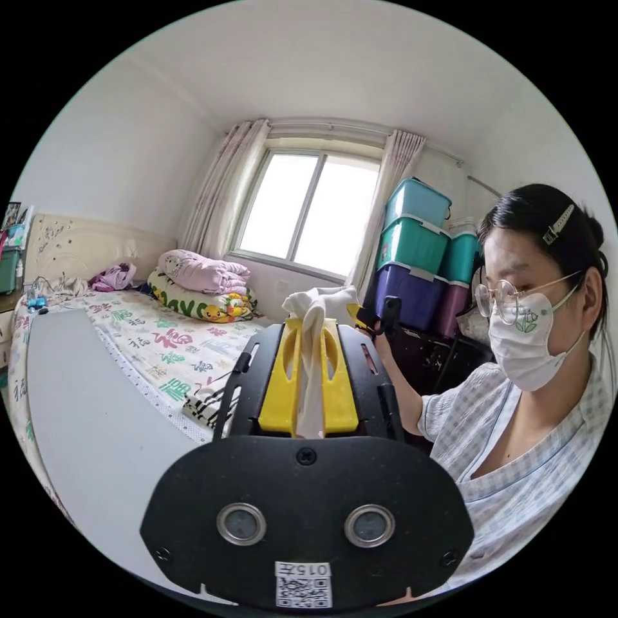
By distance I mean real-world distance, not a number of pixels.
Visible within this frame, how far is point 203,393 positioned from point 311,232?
5.631ft

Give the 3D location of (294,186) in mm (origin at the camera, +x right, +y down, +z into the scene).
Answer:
(-186, -1434, 1723)

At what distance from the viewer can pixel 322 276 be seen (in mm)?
1594

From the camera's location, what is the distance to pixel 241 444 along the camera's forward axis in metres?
0.05

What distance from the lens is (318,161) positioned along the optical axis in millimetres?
1600

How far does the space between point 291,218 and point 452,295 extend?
1.66m

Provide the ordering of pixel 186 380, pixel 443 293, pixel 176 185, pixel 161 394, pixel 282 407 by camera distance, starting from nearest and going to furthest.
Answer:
1. pixel 282 407
2. pixel 161 394
3. pixel 186 380
4. pixel 443 293
5. pixel 176 185

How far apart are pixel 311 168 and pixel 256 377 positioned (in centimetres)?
231.7

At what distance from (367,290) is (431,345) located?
1.976 ft

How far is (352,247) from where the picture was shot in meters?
1.68

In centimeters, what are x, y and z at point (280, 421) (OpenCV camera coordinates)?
(-1.2, 4.1, 6.1)

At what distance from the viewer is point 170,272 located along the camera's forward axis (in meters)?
1.18

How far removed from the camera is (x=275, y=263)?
5.531 ft

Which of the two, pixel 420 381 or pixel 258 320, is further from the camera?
pixel 258 320

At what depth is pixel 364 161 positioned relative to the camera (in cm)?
153.0

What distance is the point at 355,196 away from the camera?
63.26 inches

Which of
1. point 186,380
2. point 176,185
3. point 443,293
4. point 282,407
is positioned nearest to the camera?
point 282,407

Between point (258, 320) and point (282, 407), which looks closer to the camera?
point (282, 407)

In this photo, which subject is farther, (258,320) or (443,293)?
(258,320)

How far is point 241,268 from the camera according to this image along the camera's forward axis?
138.1 centimetres

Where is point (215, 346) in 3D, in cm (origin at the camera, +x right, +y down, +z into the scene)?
(-48.5, 16.3, 83.2)

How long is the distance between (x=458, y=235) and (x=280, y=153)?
217.5 cm

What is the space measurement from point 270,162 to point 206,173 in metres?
0.81
